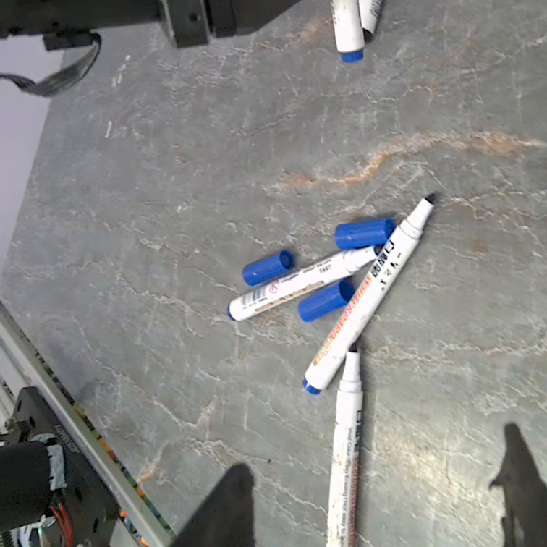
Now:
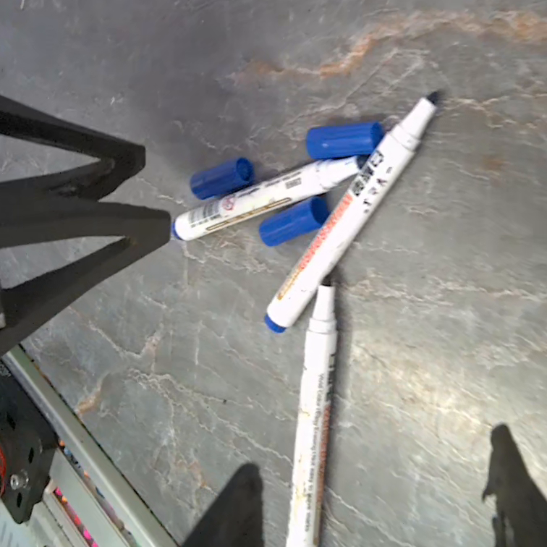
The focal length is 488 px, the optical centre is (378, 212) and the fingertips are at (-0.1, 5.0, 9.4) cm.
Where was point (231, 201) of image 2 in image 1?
[275, 286]
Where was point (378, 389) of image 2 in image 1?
[398, 440]
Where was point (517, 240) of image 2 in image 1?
[501, 307]
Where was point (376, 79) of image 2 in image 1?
[388, 185]
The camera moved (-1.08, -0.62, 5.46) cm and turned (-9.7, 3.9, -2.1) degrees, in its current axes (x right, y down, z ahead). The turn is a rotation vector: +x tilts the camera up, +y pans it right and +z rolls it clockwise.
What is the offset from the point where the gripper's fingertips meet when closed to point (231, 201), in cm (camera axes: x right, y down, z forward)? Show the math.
Match in image 1: (275, 286)
Lens distortion: small
With the camera's turn undone = (275, 286) rotated by (9.7, -3.9, 2.1) degrees = (240, 199)
Disparity in x = 240 - 231 = 9 px, too small to triangulate
Depth by eye ≈ 24.3 cm
Right of the camera = (x - centre x) * depth / focal length = (231 - 378) * 24.3 / 488 = -7.3 cm
Down from the camera = (y - centre y) * depth / focal length = (201 - 212) * 24.3 / 488 = -0.5 cm
Offset = (right, down, depth) - fingertips = (-7.3, -0.5, 24.3) - (-0.1, 5.0, 9.4) = (-7.2, -5.5, 14.9) cm
Between the fingers? no
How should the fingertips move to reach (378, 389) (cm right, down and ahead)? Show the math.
Match in image 1: (398, 440)
Lens distortion: small, but non-square pixels can throw off triangulation
Depth by eye ≈ 21.1 cm
Right of the camera ≈ 0.0 cm
Down from the camera ≈ 7.2 cm
Offset = (right, down, depth) - fingertips = (0.0, 7.2, 21.1) - (-0.1, 5.0, 9.4) = (0.1, 2.2, 11.7) cm
Between the fingers? no
